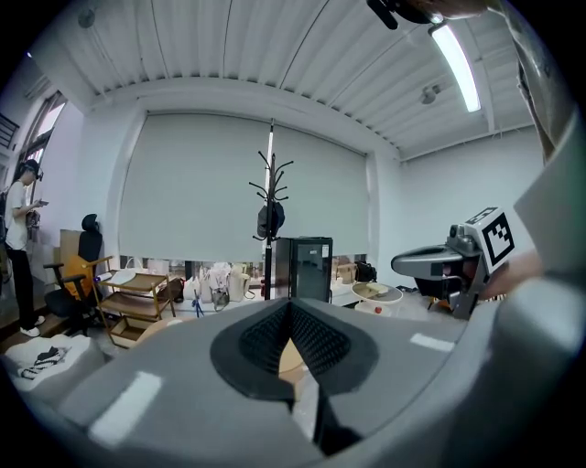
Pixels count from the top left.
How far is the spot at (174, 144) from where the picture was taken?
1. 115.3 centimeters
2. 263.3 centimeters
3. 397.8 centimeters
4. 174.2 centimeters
1
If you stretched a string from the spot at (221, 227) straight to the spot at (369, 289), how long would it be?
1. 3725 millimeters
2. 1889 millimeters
2
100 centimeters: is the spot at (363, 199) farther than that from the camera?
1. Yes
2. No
1
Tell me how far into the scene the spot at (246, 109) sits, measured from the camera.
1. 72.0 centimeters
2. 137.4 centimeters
2
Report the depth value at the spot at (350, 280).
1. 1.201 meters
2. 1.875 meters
2
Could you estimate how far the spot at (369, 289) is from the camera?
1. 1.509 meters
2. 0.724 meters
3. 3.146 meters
1
